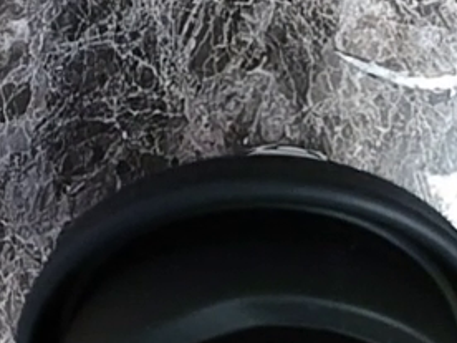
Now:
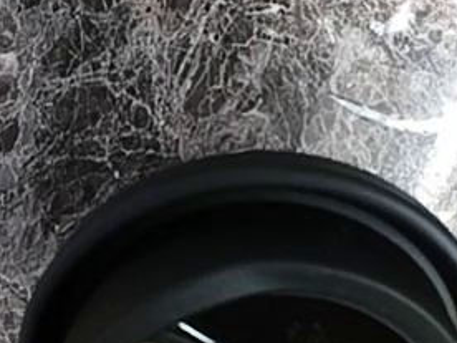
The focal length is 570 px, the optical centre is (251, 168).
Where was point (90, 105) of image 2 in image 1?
[98, 67]
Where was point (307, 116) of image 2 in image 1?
[312, 74]
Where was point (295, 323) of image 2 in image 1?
moved
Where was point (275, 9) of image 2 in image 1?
out of view
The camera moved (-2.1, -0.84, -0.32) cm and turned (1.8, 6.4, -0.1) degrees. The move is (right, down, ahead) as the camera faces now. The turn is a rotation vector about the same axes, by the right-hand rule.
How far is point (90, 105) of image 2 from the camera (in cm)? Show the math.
In image 1: (98, 67)
Lens distortion: too large to triangulate
Depth ≈ 20.4 cm
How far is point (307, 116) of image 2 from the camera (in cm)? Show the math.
In image 1: (312, 74)
Lens distortion: small
Without the rotation = (312, 74) rotated by (-1.8, -6.4, 0.1) degrees = (248, 93)
Disparity in x = 248 - 307 = -59 px
Pixels from centre = 248 - 251 = -3 px
Depth = (focal length × move right - pixels from centre × move ahead) / disparity = (570 × (-2.1) - (-3) × (-0.32)) / (-59) = (-1197 - 0.96) / (-59) = -1197.96 / (-59) = 20.3 cm
